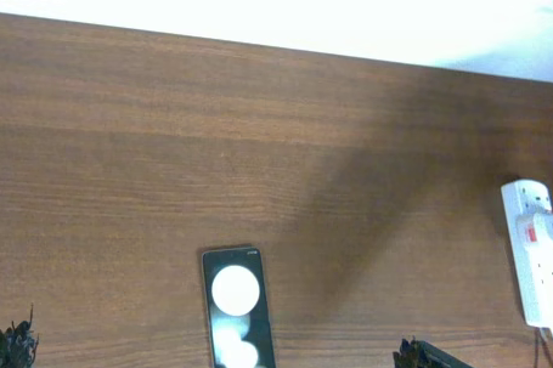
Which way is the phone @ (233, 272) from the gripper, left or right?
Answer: Confirmed: right.
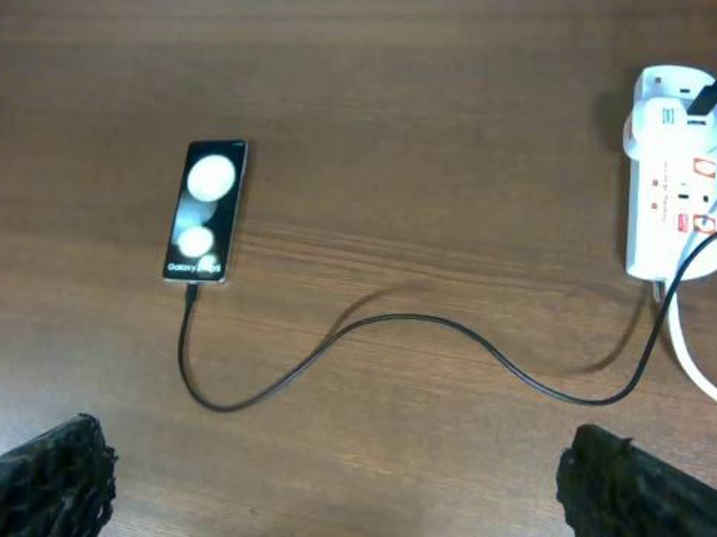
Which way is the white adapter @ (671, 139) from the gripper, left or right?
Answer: Confirmed: right.
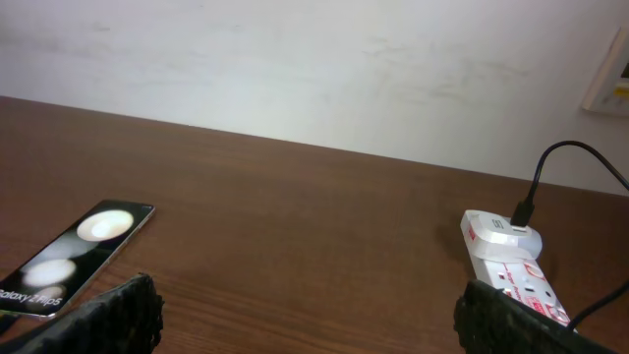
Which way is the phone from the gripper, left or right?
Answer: Confirmed: left.
